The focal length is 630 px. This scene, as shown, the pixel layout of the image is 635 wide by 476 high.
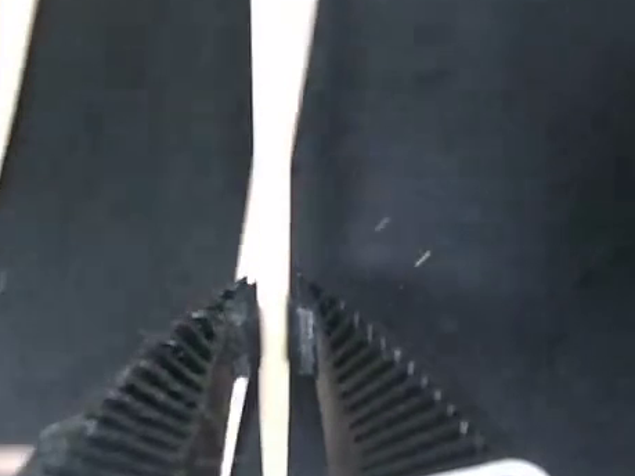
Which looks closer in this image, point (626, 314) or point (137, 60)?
point (137, 60)

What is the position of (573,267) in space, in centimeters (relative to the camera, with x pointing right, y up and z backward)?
(5.7, -0.7, -14.0)

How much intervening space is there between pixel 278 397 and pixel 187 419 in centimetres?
4.4

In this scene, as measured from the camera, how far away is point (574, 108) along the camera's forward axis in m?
0.127

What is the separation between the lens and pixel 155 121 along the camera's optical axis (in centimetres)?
12.2

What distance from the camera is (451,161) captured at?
129mm

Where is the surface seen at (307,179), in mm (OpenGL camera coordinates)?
(-2, 12, -129)

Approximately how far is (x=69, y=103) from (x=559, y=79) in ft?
0.315

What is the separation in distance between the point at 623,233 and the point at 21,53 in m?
0.128

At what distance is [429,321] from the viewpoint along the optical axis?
0.143 meters

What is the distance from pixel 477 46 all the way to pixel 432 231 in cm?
3.9

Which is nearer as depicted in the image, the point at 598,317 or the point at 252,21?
the point at 252,21

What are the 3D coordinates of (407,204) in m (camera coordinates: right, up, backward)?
(0.019, 0.007, -0.132)

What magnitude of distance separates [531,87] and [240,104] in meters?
0.058

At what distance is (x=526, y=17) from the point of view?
119 millimetres

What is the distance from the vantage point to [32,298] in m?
0.135

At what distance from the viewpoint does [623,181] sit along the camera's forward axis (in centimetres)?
13.4

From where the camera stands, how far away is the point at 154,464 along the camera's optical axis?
0.285 ft

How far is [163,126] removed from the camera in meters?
0.123

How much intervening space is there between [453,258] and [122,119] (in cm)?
7.5
